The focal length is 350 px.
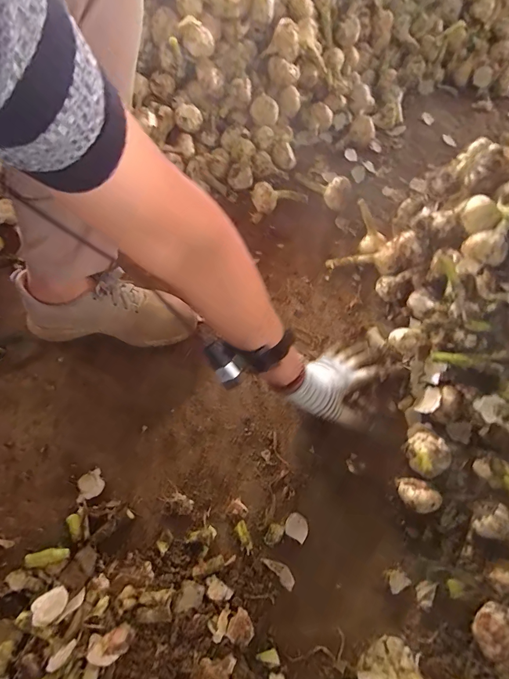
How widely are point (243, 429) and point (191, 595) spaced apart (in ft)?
0.694

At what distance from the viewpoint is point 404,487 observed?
0.441 meters

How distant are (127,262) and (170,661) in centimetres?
49.4

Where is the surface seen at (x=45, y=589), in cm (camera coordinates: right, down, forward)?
(-24.5, 29.4, 38.6)

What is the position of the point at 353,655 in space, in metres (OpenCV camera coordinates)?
(0.116, 0.369, 0.372)

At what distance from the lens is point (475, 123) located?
836mm

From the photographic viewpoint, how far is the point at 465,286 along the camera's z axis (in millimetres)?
441

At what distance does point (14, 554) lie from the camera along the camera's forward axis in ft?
1.351

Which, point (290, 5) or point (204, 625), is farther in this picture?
point (290, 5)

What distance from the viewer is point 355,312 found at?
0.599 metres

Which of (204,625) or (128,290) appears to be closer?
(204,625)

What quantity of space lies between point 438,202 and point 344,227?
16.8 centimetres

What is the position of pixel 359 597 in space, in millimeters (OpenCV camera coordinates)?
(130, 318, 398)

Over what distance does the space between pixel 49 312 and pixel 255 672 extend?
0.528 metres

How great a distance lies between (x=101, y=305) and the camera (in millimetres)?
505

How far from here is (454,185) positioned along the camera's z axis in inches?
20.61

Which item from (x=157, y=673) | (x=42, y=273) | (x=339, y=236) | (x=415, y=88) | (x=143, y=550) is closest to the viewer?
(x=157, y=673)

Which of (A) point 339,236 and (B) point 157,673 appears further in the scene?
(A) point 339,236

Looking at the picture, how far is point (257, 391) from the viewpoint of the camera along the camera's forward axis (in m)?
0.521

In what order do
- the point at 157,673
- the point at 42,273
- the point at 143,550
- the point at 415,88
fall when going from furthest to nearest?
the point at 415,88 → the point at 42,273 → the point at 143,550 → the point at 157,673

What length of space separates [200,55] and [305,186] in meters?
0.306

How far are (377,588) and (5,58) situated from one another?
21.96 inches

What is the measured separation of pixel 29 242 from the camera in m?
0.439
